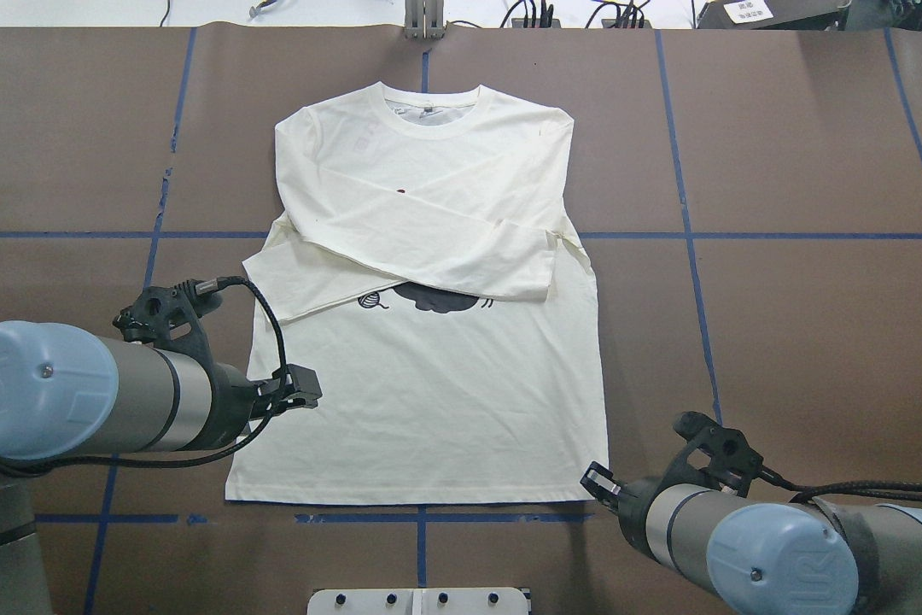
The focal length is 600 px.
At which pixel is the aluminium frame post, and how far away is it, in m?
(423, 19), 0.989 m
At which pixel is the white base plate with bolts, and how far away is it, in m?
(469, 600), 0.710 m
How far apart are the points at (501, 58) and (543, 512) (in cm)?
73.5
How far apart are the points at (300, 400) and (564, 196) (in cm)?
49.5
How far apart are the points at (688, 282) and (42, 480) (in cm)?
91.6
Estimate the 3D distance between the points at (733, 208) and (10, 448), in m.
0.944
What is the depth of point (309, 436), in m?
0.788
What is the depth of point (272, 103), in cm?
98.1
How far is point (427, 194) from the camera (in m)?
0.923
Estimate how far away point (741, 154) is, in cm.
95.4
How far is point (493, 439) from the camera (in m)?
0.791
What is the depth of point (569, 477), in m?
0.763
